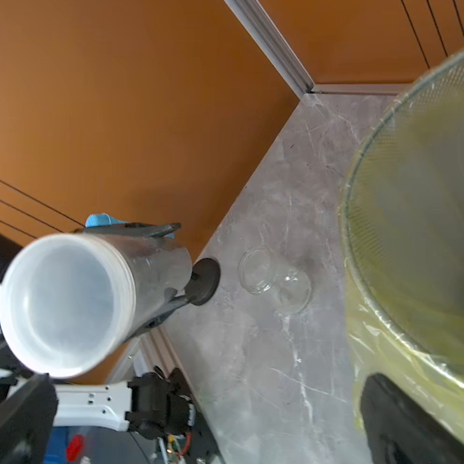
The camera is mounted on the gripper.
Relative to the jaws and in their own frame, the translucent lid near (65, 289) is 6.0cm left, 0.3cm up and 4.0cm forward.
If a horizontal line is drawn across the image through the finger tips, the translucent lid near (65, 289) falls above it.
